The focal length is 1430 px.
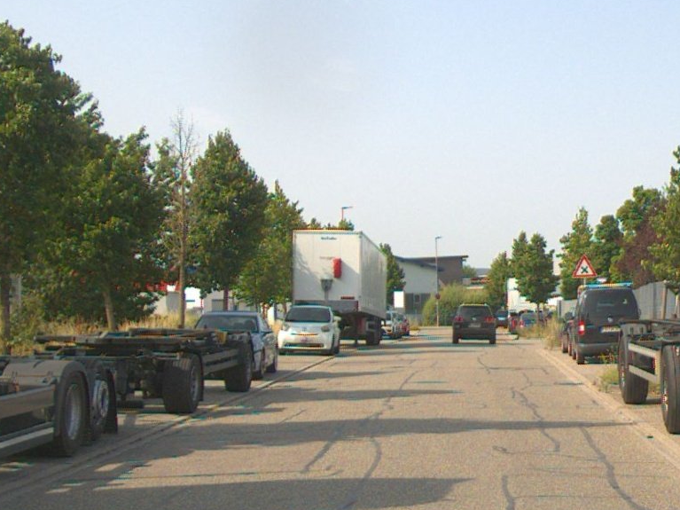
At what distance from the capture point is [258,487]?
13.2 m

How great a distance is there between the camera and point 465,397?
24.5 meters

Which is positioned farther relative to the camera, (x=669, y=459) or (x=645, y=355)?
(x=645, y=355)

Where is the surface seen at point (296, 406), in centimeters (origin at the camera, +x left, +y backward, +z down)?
(70, -2383, 238)

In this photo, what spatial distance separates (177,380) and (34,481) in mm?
7783

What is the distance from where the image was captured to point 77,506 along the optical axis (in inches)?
493

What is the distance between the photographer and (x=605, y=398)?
24.1 metres

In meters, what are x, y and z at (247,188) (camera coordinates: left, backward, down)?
(2.79, -45.25, -1.95)

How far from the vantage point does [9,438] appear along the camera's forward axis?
46.7 ft

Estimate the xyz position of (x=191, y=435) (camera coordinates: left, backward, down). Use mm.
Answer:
(1951, -19452, 2284)

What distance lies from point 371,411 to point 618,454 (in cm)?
723

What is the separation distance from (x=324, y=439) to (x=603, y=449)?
3.61 metres

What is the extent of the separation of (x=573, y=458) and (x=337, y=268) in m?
38.8

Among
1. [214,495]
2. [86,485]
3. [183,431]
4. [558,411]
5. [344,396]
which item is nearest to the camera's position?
[214,495]

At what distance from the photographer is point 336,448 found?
1653cm

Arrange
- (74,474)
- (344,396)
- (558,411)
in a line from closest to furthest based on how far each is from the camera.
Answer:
(74,474) → (558,411) → (344,396)

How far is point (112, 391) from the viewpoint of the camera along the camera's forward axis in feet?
60.0

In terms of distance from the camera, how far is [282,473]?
14197mm

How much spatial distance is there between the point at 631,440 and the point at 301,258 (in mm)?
37693

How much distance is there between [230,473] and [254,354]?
13678 millimetres

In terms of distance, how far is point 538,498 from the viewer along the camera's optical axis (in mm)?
11792

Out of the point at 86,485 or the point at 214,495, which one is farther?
the point at 86,485
